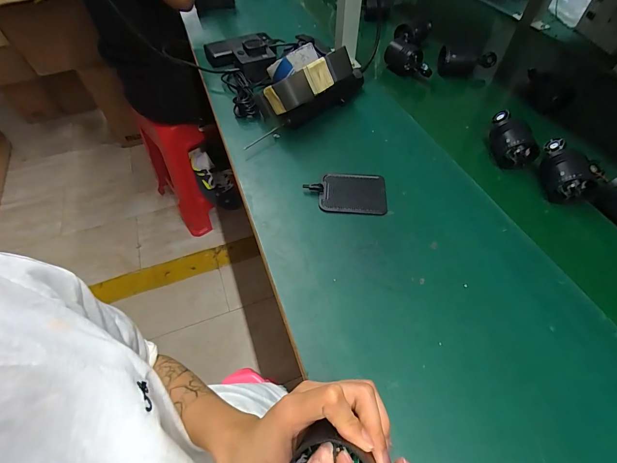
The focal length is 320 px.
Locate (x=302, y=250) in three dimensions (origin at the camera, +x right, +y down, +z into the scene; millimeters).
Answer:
(-7, 25, 419)

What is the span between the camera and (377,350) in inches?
13.44

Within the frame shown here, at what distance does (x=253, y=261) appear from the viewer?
1289mm

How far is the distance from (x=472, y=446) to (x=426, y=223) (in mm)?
264

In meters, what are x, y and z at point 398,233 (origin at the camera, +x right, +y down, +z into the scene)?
(0.125, 0.003, 0.439)

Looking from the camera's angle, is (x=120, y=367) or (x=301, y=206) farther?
(x=301, y=206)

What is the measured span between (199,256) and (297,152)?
92.7 centimetres

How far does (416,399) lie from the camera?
1.032ft

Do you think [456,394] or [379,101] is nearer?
[456,394]

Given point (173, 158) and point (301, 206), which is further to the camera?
point (173, 158)

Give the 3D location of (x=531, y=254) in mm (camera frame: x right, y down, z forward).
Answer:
(298, 31, 422)

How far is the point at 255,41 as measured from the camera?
678mm

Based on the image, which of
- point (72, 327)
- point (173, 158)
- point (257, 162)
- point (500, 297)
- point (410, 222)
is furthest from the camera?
point (173, 158)

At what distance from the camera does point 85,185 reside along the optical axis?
1.606 m

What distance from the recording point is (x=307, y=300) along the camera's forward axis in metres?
0.373

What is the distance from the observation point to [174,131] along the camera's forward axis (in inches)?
42.65

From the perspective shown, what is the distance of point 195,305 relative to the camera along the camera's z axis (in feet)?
3.836

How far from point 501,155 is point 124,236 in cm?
144.6

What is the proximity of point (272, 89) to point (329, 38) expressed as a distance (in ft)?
1.180

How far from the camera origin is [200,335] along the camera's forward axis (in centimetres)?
109.9

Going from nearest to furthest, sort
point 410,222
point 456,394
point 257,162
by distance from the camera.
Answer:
point 456,394
point 410,222
point 257,162

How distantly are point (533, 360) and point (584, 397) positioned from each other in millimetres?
50

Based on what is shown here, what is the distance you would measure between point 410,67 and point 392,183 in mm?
399
